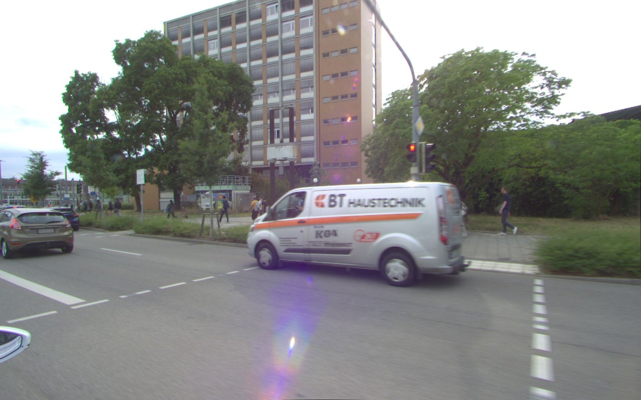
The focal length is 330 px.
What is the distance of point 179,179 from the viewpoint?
34.6 meters

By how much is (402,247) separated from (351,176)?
159ft

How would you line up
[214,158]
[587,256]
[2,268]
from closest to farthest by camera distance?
[587,256] < [2,268] < [214,158]

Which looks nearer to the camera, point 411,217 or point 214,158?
point 411,217

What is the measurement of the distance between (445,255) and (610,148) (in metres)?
11.2

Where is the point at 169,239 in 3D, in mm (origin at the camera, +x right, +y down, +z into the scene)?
(-6939, 1457, 14974)

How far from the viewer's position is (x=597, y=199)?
17.5 m

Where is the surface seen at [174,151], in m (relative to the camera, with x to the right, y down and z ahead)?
(-15.52, -5.57, 34.67)

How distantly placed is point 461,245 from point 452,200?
2.58 feet

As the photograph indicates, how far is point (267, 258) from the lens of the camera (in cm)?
788

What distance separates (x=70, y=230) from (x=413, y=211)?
10453mm

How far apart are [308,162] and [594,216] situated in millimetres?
44146

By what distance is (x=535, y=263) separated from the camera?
8.13m

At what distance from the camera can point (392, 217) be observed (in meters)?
6.30

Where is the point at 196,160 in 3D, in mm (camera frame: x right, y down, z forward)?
(-5203, -1820, 13730)

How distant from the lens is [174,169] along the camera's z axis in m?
36.1

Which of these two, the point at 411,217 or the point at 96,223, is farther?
the point at 96,223

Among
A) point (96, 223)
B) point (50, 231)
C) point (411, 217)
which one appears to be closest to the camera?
point (411, 217)

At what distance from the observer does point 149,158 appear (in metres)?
35.0

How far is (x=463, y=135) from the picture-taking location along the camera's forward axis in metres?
11.6

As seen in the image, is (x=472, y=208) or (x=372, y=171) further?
(x=372, y=171)

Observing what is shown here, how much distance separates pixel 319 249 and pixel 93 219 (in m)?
21.0

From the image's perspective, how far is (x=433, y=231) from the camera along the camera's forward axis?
594 cm
